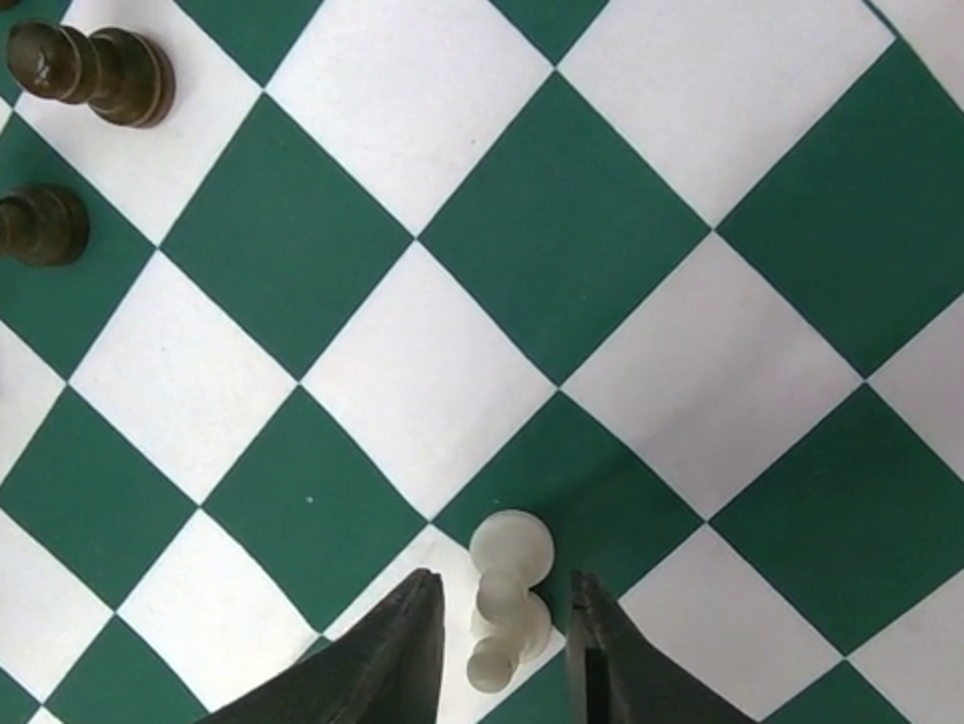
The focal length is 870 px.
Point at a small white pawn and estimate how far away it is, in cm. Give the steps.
Position in the image: (512, 642)
Edge pixels: (477, 613), (525, 661)
Span in the image = √((525 - 477)² + (661 - 613)²) = 68 px
Real span ≈ 1.3 cm
Distance from the camera = focal length × real span / span in the image = 870 × 1.3 / 68 = 16.6 cm
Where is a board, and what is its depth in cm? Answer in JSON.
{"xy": [808, 291], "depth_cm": 14.3}
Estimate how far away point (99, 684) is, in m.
0.201
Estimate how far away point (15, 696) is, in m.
0.208
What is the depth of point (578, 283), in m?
0.150
